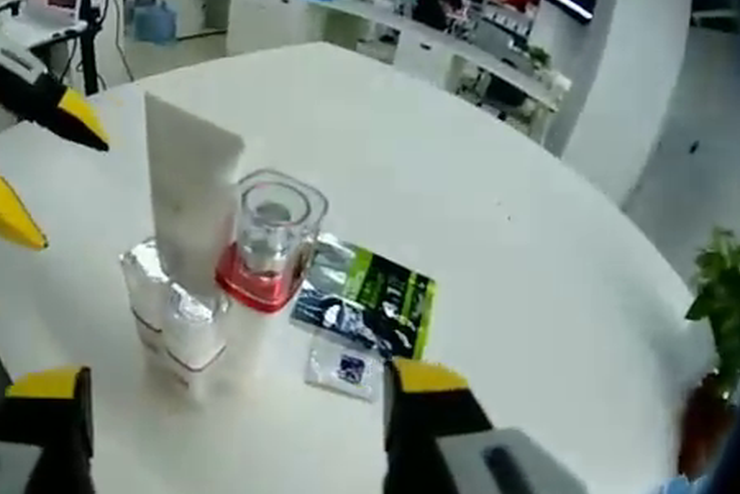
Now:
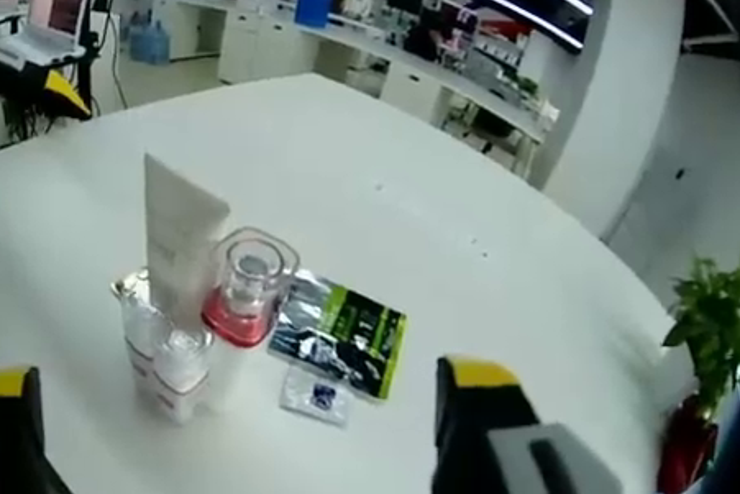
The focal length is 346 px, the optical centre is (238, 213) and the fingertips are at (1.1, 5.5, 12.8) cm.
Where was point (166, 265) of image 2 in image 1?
[173, 218]
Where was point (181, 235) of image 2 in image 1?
[189, 181]
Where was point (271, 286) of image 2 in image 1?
[295, 235]
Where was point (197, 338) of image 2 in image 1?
[211, 305]
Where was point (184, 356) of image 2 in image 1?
[198, 327]
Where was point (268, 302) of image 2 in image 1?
[291, 256]
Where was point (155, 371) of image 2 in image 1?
[165, 346]
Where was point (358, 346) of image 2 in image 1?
[387, 313]
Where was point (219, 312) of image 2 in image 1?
[236, 272]
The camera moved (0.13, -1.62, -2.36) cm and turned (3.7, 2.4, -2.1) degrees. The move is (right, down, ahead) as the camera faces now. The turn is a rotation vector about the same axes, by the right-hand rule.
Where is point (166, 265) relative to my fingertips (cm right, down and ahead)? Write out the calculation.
Same point in image 1: (173, 218)
Lens distortion: small
Corrected for the turn = (173, 218) rotated by (-3.7, -2.4, 2.1) degrees = (157, 238)
Shift in y = 238 − 265 = -27 px
Pixels from centre = 238 − 213 = 25 px
Depth = (focal length × move down − pixels from centre × move ahead) ÷ shift = (346 × (-1.62) − 25 × (-2.36)) ÷ (-27) = (-560.52 − (-59)) ÷ (-27) = -501.52 ÷ (-27) = 18.6 cm
Right of the camera ≈ -4.0 cm
Down from the camera ≈ 2.9 cm
From the fingertips = (right, down, depth) − fingertips = (-4.0, 2.9, 18.6) − (1.1, 5.5, 12.8) = (-5.1, -2.6, 5.8) cm
Between the fingers? no
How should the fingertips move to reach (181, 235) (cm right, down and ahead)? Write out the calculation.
Same point in image 1: (189, 181)
Lens distortion: small
Corrected for the turn = (189, 181) rotated by (-3.7, -2.4, 2.1) degrees = (175, 201)
Shift in y = 201 − 235 = -34 px
Pixels from centre = 201 − 213 = -12 px
Depth = (focal length × move down − pixels from centre × move ahead) ÷ shift = (346 × (-1.62) − (-12) × (-2.36)) ÷ (-34) = (-560.52 − 28.32) ÷ (-34) = -588.84 ÷ (-34) = 17.3 cm
Right of the camera = (x − centre x) × depth ÷ focal length = (181 − 238) × 17.3 ÷ 346 = -2.9 cm
Down from the camera = (y − centre y) × depth ÷ focal length = (235 − 213) × 17.3 ÷ 346 = 1.1 cm
From the fingertips = (right, down, depth) − fingertips = (-2.9, 1.1, 17.3) − (1.1, 5.5, 12.8) = (-4.0, -4.4, 4.5) cm
Between the fingers? no
